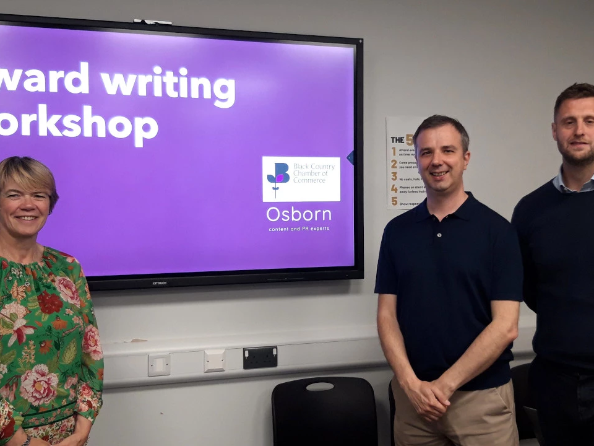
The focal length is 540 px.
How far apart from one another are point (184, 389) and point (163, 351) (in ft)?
0.73

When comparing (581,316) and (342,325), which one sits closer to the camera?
(581,316)

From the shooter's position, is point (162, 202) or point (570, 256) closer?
point (570, 256)

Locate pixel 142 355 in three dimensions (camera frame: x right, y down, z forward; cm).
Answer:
(-66, 56, 226)

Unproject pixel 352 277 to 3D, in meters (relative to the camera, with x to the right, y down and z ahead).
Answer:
(0.26, 0.25, 2.49)

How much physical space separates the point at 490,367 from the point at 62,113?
1.88 metres

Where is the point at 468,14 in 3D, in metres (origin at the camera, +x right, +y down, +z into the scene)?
(0.86, -1.05, 2.72)

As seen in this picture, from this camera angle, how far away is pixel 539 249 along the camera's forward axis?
1.86 meters

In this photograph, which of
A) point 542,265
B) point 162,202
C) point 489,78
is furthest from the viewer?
point 489,78

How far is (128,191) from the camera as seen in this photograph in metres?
2.25

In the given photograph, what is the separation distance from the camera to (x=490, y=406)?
1.69 metres

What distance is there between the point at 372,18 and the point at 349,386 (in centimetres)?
173

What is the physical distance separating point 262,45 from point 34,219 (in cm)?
129

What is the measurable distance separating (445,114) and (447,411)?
1504 mm

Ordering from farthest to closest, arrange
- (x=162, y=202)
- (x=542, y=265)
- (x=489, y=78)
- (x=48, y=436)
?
(x=489, y=78) > (x=162, y=202) > (x=542, y=265) > (x=48, y=436)

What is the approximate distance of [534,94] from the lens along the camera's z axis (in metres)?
2.83

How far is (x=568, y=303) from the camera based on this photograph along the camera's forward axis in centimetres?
180

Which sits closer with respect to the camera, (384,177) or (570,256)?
(570,256)

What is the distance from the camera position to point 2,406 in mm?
1464

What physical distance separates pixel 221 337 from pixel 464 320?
1.14 m

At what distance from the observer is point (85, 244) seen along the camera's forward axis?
220cm

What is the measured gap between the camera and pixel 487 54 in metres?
2.76

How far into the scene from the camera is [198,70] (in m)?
2.32
